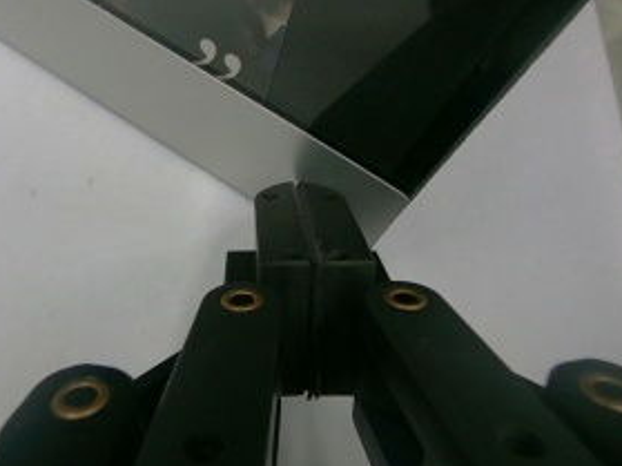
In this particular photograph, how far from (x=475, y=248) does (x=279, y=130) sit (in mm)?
61

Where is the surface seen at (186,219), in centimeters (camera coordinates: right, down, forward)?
(-3.0, -0.3, 11.4)

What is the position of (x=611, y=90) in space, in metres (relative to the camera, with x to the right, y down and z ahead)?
(0.086, -0.041, 0.148)

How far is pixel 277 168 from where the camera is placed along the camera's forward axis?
0.328ft

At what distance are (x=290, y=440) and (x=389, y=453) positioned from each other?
3.7 cm

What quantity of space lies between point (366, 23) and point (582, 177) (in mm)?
90

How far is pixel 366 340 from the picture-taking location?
0.246 feet

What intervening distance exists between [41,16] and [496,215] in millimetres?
117

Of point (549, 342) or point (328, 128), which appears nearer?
point (328, 128)

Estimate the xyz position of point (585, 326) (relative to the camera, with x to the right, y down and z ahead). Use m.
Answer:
(0.067, 0.023, 0.124)

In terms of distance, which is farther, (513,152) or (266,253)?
(513,152)

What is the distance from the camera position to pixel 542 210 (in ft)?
0.431

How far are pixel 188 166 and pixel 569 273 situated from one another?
9.9 centimetres

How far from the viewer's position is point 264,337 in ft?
0.215

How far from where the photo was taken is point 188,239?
113 mm

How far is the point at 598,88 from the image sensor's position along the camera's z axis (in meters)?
0.148

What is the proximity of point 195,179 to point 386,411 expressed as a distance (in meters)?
0.069

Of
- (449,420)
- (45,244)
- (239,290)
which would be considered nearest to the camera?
(449,420)

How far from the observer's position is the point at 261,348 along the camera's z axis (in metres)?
0.064

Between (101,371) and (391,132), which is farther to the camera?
(391,132)

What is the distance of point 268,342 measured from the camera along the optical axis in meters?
0.065

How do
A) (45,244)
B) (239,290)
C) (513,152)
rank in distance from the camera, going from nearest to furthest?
(239,290) → (45,244) → (513,152)

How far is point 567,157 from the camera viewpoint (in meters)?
0.138
